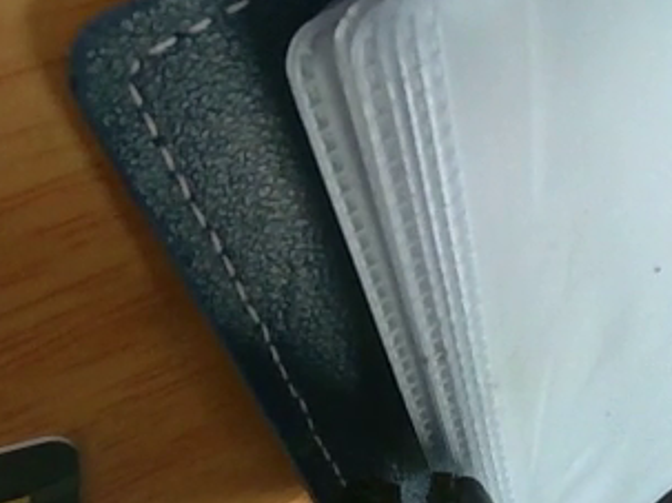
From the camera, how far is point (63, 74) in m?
0.062

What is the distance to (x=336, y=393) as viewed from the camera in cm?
8.6

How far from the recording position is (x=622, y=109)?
0.073 metres

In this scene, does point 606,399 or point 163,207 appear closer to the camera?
point 163,207

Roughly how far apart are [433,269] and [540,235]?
11 millimetres

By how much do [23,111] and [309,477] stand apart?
0.163ft

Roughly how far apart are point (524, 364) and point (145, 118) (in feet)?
0.145

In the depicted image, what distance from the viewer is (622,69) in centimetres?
7.1

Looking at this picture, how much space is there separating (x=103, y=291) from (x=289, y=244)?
1.6cm

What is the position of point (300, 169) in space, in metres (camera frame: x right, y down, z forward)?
(-0.003, -0.007, 0.070)

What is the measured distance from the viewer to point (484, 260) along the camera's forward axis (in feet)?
0.241

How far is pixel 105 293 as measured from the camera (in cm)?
7.3

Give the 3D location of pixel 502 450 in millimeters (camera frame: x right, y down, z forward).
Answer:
(18, 21, 92)

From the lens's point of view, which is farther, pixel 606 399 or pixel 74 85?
pixel 606 399

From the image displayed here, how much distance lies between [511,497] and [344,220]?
4.6 cm

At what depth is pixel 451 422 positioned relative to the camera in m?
0.085

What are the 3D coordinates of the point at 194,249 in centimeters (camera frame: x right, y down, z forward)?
(-1.1, 0.0, 7.2)

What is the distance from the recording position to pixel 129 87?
62mm

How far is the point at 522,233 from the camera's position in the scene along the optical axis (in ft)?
0.245
